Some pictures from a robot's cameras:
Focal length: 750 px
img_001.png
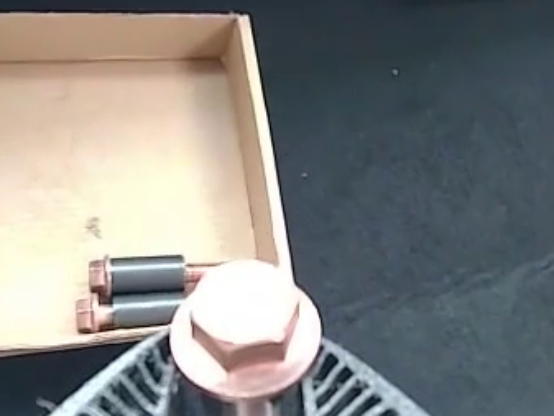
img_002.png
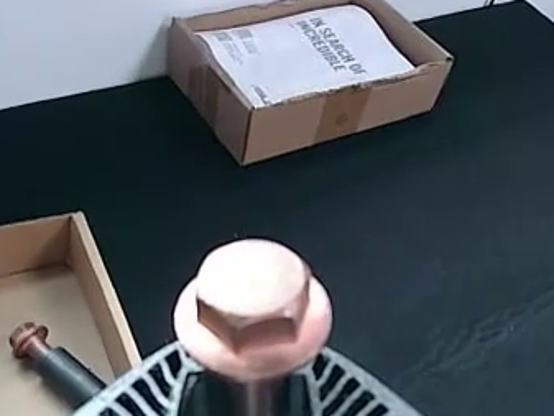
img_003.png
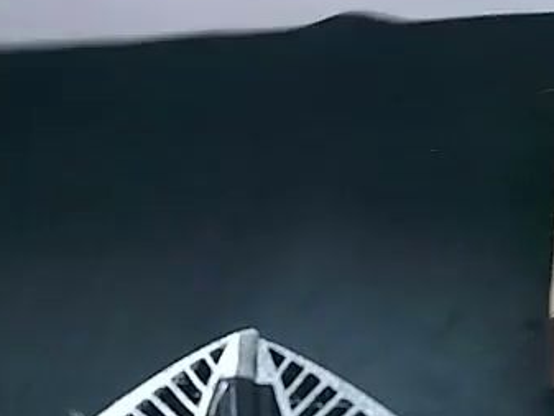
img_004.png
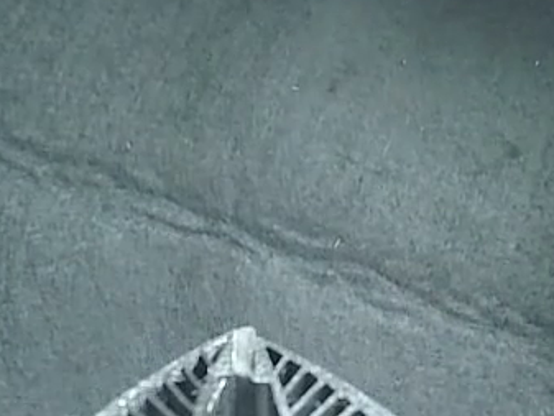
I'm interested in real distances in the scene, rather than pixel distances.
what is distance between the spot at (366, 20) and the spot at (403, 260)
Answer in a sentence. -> The straight-line distance between the spot at (366, 20) and the spot at (403, 260) is 0.09 m.
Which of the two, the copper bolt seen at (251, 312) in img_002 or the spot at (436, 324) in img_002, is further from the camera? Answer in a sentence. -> Seen from the camera, of the copper bolt seen at (251, 312) in img_002 and the spot at (436, 324) in img_002 the further one is the spot at (436, 324) in img_002.
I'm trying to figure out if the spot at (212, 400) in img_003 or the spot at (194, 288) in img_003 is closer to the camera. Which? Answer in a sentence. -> Looking at the spot at (212, 400) in img_003 and the spot at (194, 288) in img_003, the camera sits closer to the spot at (212, 400) in img_003.
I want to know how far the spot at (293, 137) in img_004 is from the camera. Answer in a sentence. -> In camera coordinates, the spot at (293, 137) in img_004 has a depth of 0.25 m.
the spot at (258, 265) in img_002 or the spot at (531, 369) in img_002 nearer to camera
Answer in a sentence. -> Looking at the spot at (258, 265) in img_002 and the spot at (531, 369) in img_002, what sits nearer the lens is the spot at (258, 265) in img_002.
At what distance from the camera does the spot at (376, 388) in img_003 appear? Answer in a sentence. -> Looking through the camera, the spot at (376, 388) in img_003 is about 0.27 m away.
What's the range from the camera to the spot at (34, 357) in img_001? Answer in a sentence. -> The spot at (34, 357) in img_001 lies at roughly 0.34 m from the camera.
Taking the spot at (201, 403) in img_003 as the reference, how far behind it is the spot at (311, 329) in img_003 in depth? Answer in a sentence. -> The additional distance from the camera to the spot at (311, 329) in img_003, beyond the spot at (201, 403) in img_003, is 0.18 m.
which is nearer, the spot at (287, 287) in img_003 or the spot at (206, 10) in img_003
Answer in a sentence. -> When the spot at (287, 287) in img_003 and the spot at (206, 10) in img_003 are compared by distance to the camera, the closer is the spot at (287, 287) in img_003.
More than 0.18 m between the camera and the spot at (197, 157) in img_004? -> Yes.
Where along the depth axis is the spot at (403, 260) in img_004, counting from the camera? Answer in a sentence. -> By my estimate, the spot at (403, 260) in img_004 is 0.23 m from the camera.
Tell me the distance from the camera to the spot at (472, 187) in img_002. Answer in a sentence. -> Seen from the camera, the spot at (472, 187) in img_002 lies at a depth of 0.65 m.
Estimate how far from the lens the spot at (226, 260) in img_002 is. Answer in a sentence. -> Seen from the camera, the spot at (226, 260) in img_002 lies at a depth of 0.11 m.
